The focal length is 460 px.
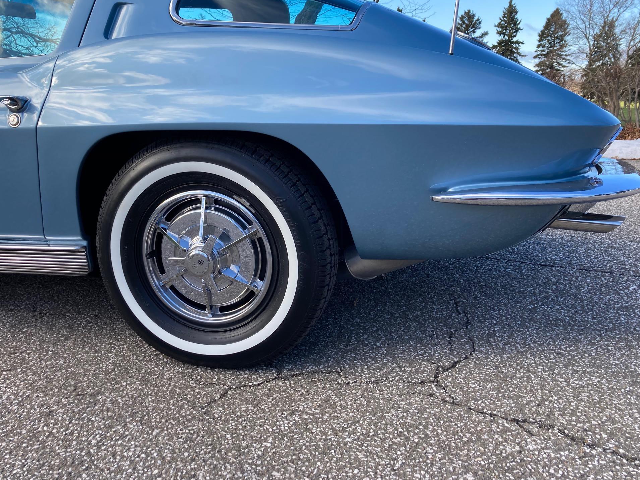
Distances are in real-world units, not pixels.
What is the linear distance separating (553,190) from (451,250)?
37 centimetres

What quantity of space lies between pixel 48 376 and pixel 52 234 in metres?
0.51

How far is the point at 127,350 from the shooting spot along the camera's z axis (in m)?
1.83

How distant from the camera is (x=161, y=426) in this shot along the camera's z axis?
1.42 m

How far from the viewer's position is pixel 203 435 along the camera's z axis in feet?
4.53

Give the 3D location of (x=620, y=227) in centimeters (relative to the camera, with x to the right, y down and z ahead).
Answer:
(237, -10, 367)

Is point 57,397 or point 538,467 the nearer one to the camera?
point 538,467

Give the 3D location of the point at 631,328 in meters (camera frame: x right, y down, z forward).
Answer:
(1.35, 0.38, 2.03)

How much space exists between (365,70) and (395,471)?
46.1 inches

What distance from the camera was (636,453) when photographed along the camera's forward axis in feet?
4.32

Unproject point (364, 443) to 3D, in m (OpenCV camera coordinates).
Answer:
(0.13, 0.59, 1.35)

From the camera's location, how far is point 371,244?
5.19 ft

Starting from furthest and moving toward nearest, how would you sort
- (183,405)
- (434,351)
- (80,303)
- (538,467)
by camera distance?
(80,303) → (434,351) → (183,405) → (538,467)

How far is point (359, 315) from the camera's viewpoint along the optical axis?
2132 mm

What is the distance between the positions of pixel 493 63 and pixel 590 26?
17.6 metres

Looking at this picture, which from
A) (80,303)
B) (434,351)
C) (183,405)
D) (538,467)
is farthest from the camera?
(80,303)

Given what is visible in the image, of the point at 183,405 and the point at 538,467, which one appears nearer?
the point at 538,467

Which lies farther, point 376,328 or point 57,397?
point 376,328

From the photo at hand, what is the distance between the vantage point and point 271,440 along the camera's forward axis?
4.48 ft

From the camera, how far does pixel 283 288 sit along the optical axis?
163 cm

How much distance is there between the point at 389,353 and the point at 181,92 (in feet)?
3.99

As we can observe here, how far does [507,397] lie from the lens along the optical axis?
1.56 metres

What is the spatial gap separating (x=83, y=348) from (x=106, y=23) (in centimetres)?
124
